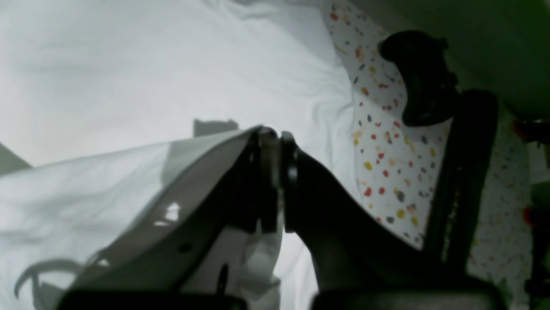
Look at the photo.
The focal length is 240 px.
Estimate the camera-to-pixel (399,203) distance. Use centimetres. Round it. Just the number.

30

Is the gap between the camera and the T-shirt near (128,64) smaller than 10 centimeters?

No

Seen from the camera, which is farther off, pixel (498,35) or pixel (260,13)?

pixel (498,35)

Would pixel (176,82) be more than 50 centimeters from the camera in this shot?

No

